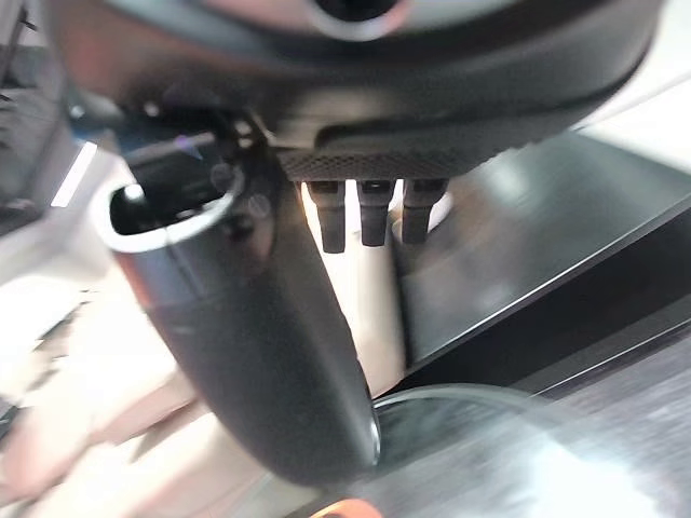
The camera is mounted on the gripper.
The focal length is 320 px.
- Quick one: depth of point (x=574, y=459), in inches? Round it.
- 6 inches
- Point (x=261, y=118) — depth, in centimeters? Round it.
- 5 centimeters
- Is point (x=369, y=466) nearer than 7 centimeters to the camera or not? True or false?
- False
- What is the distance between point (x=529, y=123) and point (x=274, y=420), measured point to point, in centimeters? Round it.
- 7 centimeters
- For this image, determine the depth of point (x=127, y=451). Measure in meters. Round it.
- 0.79 meters
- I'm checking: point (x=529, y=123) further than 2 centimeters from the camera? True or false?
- True
